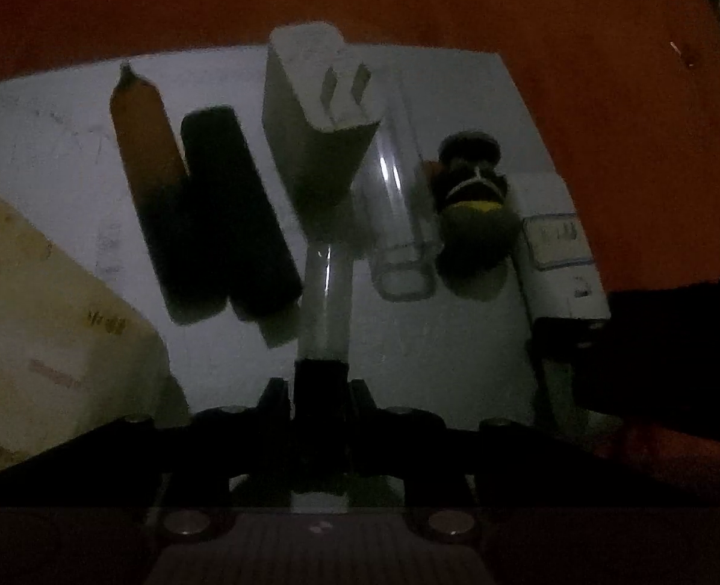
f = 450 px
Between the white charger plug at (318, 120) and the small dark figurine at (472, 192), the object deeper in the scene is the small dark figurine.
In camera coordinates, the white board at (23, 150) has a depth of 0.170 m.
A straight line from the orange marker at (147, 138) to the white board at (23, 150) would be 0.076 m long.
From the lens, the orange marker at (147, 138) is about 0.168 m away.
Of the black bar at (234, 204) and point (551, 18), the camera is farther from point (551, 18).
The distance between the camera and point (363, 350) comes out to 0.187 m.
The difference in camera distance, point (481, 121) minus point (360, 216), is 0.040 m.
Point (115, 222) lies at roughly 0.174 m from the camera.
